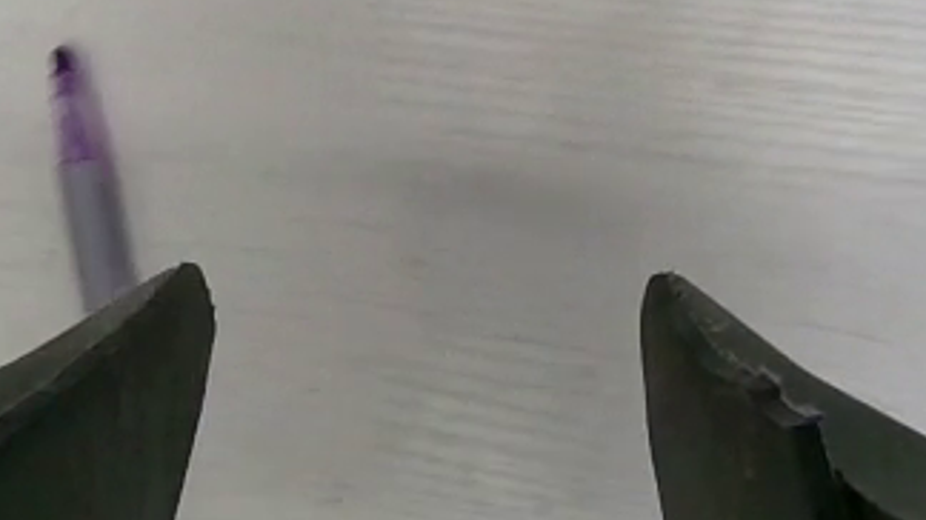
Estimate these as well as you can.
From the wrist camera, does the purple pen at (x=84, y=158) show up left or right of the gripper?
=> Left
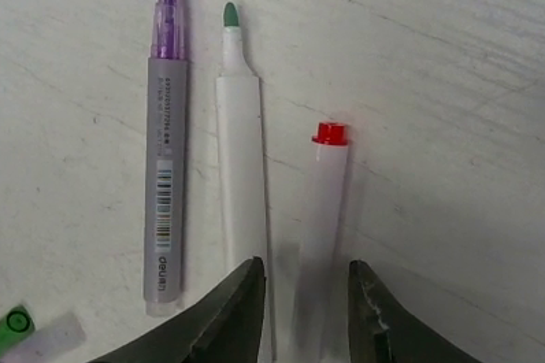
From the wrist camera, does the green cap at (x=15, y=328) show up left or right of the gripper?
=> Left
